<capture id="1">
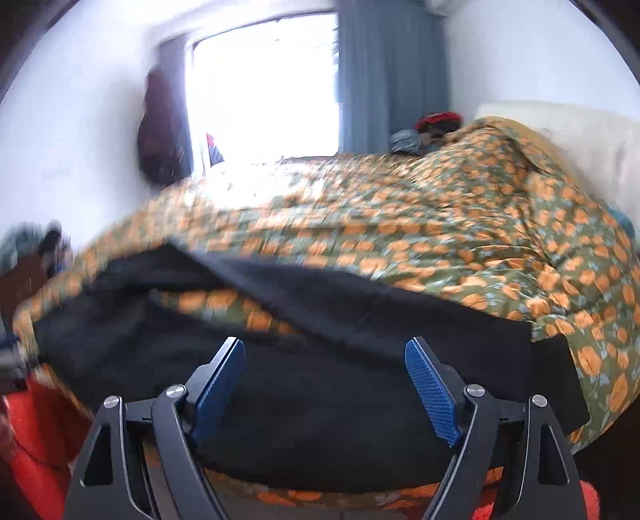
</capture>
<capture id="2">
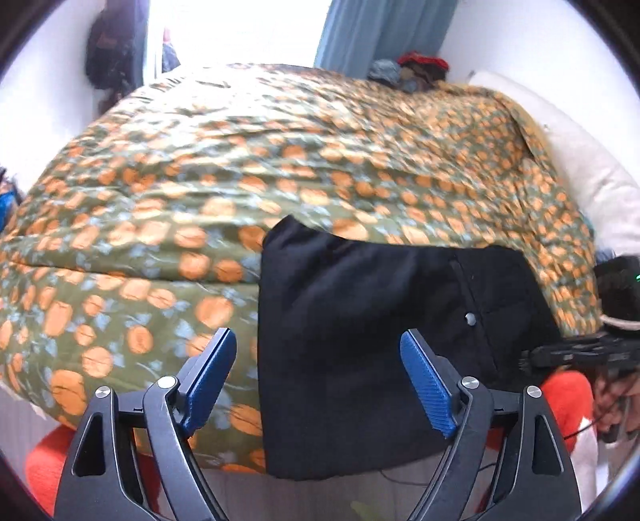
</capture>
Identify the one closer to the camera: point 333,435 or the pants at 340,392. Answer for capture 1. Point 333,435
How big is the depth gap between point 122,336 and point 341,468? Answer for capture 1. 7.4 centimeters
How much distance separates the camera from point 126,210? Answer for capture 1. 181.9 centimeters
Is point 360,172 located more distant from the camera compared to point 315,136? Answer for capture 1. No
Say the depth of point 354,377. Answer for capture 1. 20.5 centimeters
